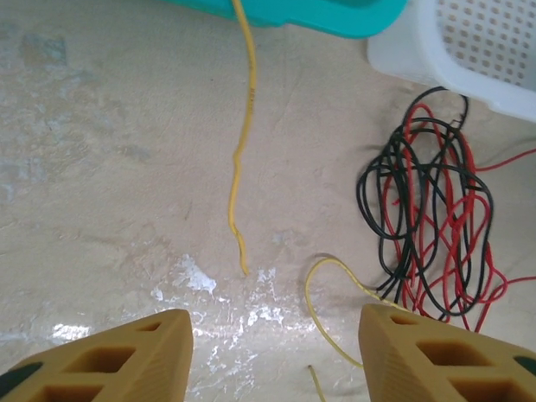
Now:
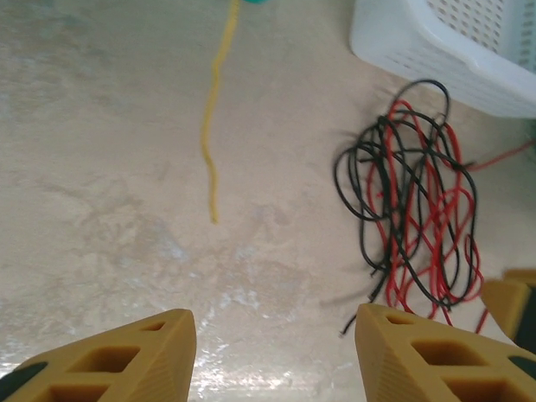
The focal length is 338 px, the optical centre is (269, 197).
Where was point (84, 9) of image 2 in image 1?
[96, 61]
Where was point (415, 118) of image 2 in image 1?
[434, 123]
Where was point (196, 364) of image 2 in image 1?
[230, 372]
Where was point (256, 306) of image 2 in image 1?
[280, 320]
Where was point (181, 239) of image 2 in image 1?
[209, 270]
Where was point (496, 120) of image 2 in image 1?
hidden
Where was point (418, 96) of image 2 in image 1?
[439, 97]
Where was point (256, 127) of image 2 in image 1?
[272, 155]
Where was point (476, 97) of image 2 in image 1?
hidden
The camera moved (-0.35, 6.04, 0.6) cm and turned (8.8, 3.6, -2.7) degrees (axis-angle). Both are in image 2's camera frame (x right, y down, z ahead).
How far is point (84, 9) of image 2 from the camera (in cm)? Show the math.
In image 1: (96, 61)
Lens distortion: small
Without the rotation = (96, 61) rotated by (-8.8, -3.6, 2.7) degrees = (83, 107)
Disparity in y = 107 − 9 = 98 px
Pixels from centre = 107 − 197 = -90 px
Depth = (focal length × move down − pixels from centre × move ahead) / disparity = (338 × 6.04 − (-90) × 0.6) / 98 = (2041.52 − (-54)) / 98 = 2095.52 / 98 = 21.4 cm
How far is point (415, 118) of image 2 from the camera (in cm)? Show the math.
In image 1: (434, 123)
Lens distortion: small
Without the rotation = (434, 123) rotated by (-8.8, -3.6, 2.7) degrees = (407, 184)
Disparity in y = 184 − 118 = 66 px
Pixels from centre = 184 − 197 = -13 px
Depth = (focal length × move down − pixels from centre × move ahead) / disparity = (338 × 6.04 − (-13) × 0.6) / 66 = (2041.52 − (-7.8)) / 66 = 2049.32 / 66 = 31.1 cm
